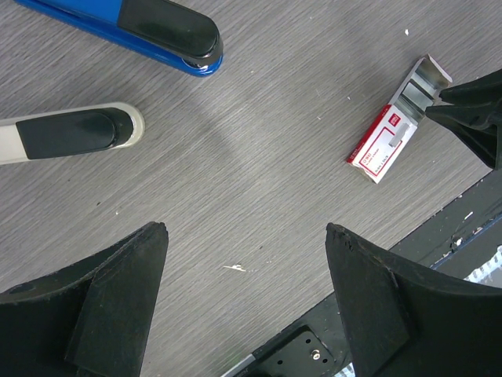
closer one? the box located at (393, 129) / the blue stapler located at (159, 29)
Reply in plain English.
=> Between the box located at (393, 129) and the blue stapler located at (159, 29), the one that comes first in depth is the blue stapler.
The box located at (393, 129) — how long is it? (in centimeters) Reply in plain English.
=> From one end to the other, the box located at (393, 129) is roughly 12.9 centimeters.
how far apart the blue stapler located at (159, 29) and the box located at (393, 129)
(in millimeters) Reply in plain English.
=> The 3D distance between the blue stapler located at (159, 29) and the box located at (393, 129) comes to 225 millimeters.
